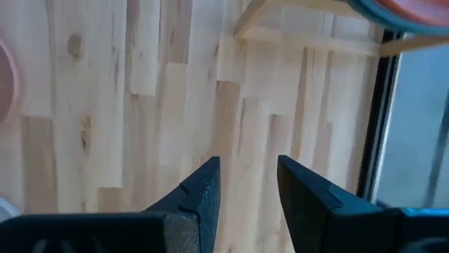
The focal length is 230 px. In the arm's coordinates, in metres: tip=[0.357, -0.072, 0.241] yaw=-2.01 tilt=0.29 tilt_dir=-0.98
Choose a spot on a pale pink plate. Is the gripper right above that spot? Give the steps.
Pale pink plate: at (8, 69)
Where the gripper would land: (210, 121)
Error right in the picture ~ -0.267 m
Error up in the picture ~ 0.071 m
Picture right, in the arm's axes = (cos(yaw), sin(yaw)) = (cos(-2.01), sin(-2.01)) = (-0.425, -0.905)
Picture up, in the arm's axes = (-sin(yaw), cos(yaw)) = (0.905, -0.425)
Move = error right * picture right + error up * picture up = -0.267 * (-0.425, -0.905) + 0.071 * (0.905, -0.425) = (0.178, 0.211) m
Target = tip + move = (0.357, -0.072) + (0.178, 0.211) = (0.535, 0.139) m
Distance to move = sqrt(0.178**2 + 0.211**2) = 0.276 m
Lined up (within 0.02 m)? 0.276 >= 0.02, so no
